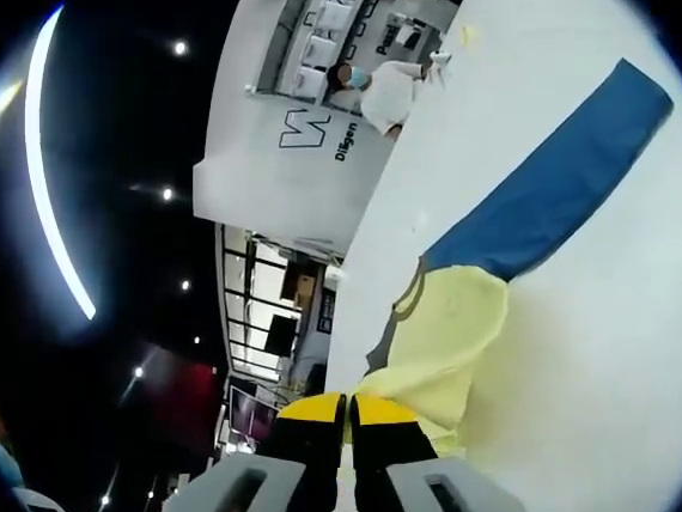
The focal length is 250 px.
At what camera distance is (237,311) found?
16.146 ft

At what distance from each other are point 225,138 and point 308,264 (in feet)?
6.09

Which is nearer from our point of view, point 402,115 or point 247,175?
point 402,115

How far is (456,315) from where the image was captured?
296mm

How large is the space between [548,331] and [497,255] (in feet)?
0.36

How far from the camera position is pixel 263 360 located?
5828mm

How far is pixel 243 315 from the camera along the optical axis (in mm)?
4976

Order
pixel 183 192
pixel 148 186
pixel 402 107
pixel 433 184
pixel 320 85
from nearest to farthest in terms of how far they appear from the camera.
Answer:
pixel 433 184
pixel 402 107
pixel 320 85
pixel 148 186
pixel 183 192

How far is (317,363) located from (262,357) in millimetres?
3671

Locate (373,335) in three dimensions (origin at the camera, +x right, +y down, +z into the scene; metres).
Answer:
(0.080, 0.191, 0.584)

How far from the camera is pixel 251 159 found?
2.65m

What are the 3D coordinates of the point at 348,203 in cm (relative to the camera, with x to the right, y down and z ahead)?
(9.2, -61.0, 291.5)

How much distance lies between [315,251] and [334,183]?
2.670 ft

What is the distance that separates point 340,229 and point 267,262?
171.8cm

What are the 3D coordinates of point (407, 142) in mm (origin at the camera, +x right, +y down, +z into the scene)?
(227, -394, 792)

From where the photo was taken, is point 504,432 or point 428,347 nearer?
point 504,432

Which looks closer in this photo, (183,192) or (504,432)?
(504,432)

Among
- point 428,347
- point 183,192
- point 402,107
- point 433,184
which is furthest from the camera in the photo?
point 183,192

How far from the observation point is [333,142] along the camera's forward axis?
2569 millimetres

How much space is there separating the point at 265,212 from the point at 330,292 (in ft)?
4.12

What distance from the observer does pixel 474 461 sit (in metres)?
0.16

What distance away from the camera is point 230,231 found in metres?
3.85

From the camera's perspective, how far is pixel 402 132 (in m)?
0.90
